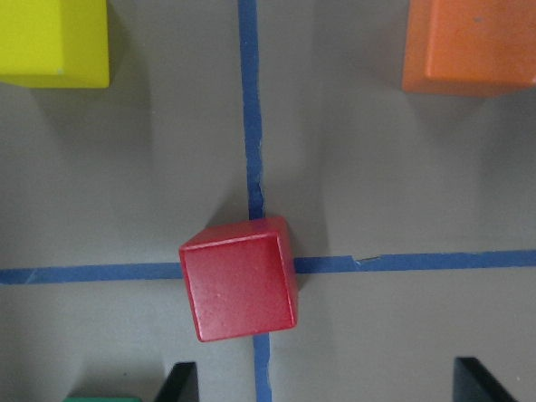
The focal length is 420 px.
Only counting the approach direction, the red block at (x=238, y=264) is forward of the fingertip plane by four centimetres.
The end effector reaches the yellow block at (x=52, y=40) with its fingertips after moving twelve centimetres left, thirteen centimetres up and four centimetres forward.
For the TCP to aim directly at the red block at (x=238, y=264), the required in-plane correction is four centimetres left and three centimetres up.
